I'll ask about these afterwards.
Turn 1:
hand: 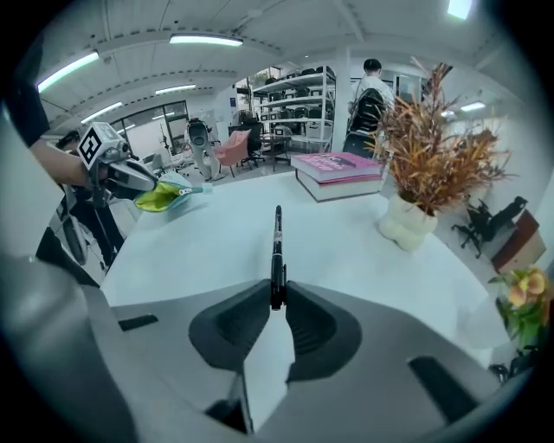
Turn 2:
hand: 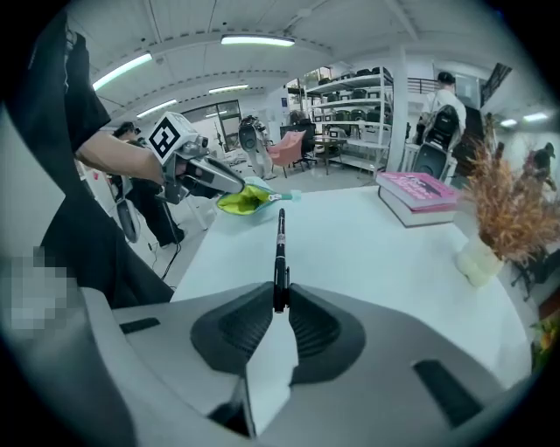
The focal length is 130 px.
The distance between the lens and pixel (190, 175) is 19cm.
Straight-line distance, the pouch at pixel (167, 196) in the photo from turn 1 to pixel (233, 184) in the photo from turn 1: 20cm.
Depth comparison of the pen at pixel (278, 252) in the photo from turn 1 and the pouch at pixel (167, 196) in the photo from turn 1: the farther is the pouch.
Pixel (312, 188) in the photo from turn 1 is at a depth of 32cm.
